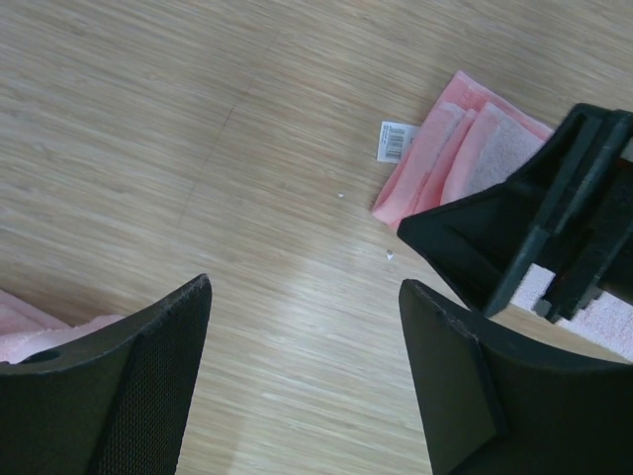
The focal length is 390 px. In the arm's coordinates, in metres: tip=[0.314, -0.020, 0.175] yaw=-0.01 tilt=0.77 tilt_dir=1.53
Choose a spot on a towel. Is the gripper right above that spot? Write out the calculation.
Towel: pixel (476, 139)
Spot straight below the gripper: (302, 241)
Offset right in the picture ≈ 0.131 m
Offset up in the picture ≈ 0.080 m
Picture right, in the arm's axes = (cos(yaw), sin(yaw)) = (cos(-0.01), sin(-0.01)) = (1.000, -0.010)
Picture up, in the arm's axes = (-sin(yaw), cos(yaw)) = (0.010, 1.000)
Move = offset right · picture right + offset up · picture up = 0.131 · (1.000, -0.010) + 0.080 · (0.010, 1.000) = (0.132, 0.079) m
Goal = tip + move = (0.314, -0.020) + (0.132, 0.079) = (0.446, 0.059) m
Length of the move = √(0.132² + 0.079²) = 0.154 m
Lined up (within 0.02 m)? 0.154 ≥ 0.02, so no
